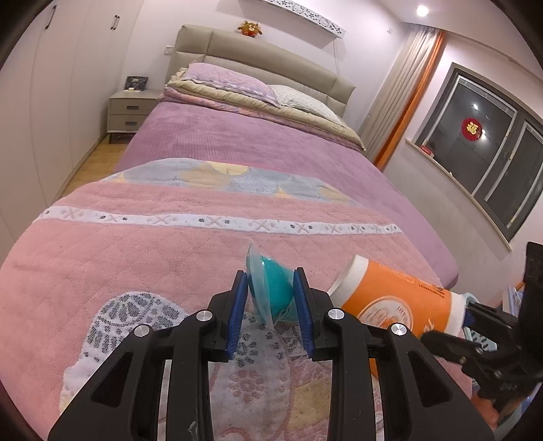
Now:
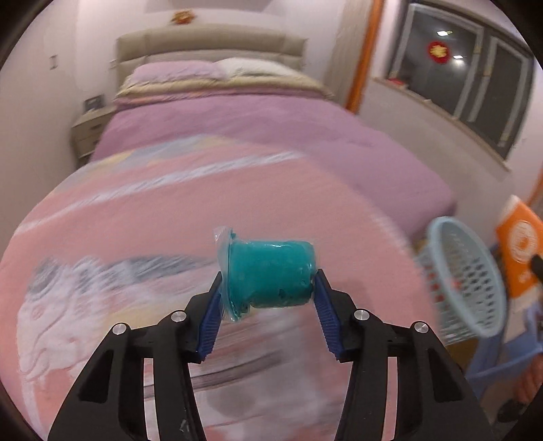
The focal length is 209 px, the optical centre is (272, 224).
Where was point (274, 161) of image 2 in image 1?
[384, 234]
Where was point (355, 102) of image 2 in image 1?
[383, 161]
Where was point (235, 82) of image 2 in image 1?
[286, 112]
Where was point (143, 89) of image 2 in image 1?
[196, 87]
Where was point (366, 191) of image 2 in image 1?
hidden
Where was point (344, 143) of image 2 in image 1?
[379, 205]
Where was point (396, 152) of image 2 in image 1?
[418, 221]
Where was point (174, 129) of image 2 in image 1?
[228, 143]
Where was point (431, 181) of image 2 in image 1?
[443, 255]
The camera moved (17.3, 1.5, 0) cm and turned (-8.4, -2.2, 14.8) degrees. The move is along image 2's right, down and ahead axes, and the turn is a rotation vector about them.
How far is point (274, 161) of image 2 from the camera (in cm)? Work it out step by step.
Match in image 1: (384, 234)
Lens distortion: too large to triangulate
Depth by eye ≈ 27.7 cm
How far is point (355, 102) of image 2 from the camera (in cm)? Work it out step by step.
Match in image 1: (383, 161)
Lens distortion: too large to triangulate
Depth by eye ≈ 192.1 cm
